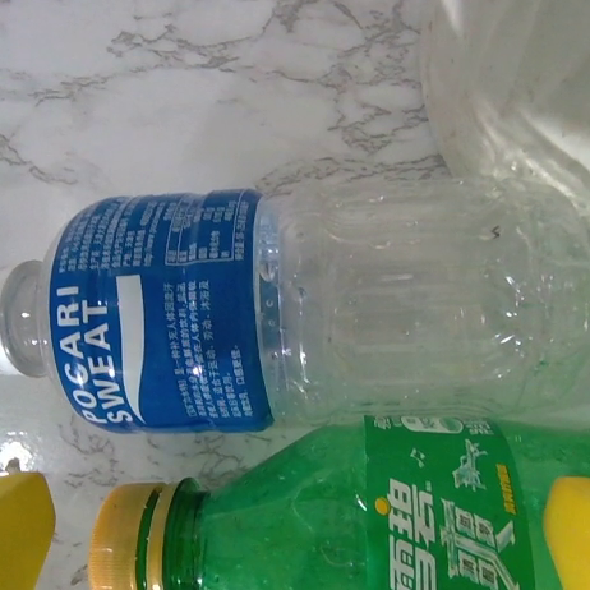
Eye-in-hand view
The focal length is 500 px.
If a level laser beam moves downward across the image from its top, which of the blue label at column 222, row 304 or the yellow cap at column 121, row 547 does it cross first?
A: the yellow cap B: the blue label
Answer: B: the blue label
Interpolating halfway from the yellow cap at column 121, row 547 toward the blue label at column 222, row 304, is the new point to the left or right of where you started?
A: right B: left
Answer: A: right
The arm must reach the blue label at column 222, row 304, starting from the yellow cap at column 121, row 547; which direction across the image is that, left or right?
A: right B: left
Answer: A: right
